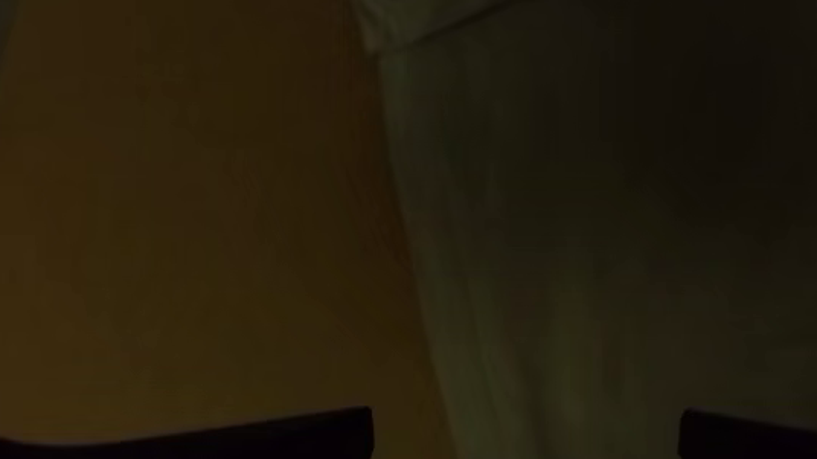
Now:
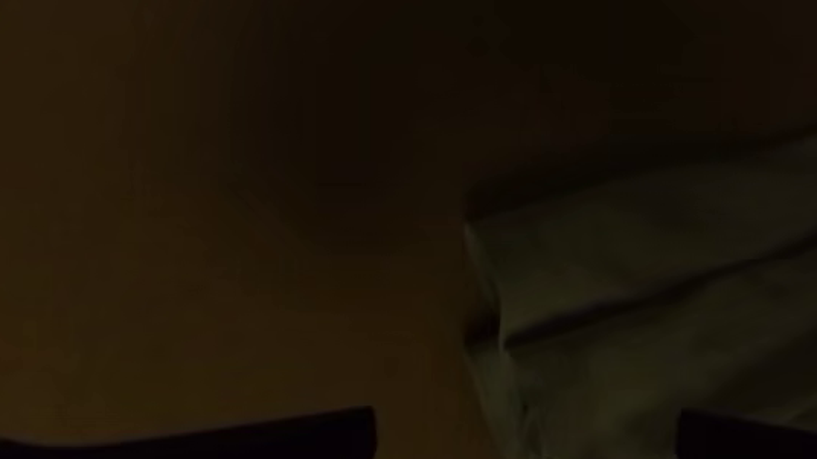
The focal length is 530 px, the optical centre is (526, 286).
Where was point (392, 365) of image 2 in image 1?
out of view
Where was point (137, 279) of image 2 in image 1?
out of view
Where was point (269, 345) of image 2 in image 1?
out of view
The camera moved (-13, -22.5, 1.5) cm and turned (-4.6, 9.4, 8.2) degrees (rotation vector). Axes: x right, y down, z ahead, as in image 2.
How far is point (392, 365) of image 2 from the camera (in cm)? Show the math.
Match in image 1: out of view, so can't triangulate
Depth by eye ~ 16.6 cm
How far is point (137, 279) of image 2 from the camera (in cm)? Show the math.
Match in image 1: out of view, so can't triangulate
Depth by eye ~ 14.6 cm
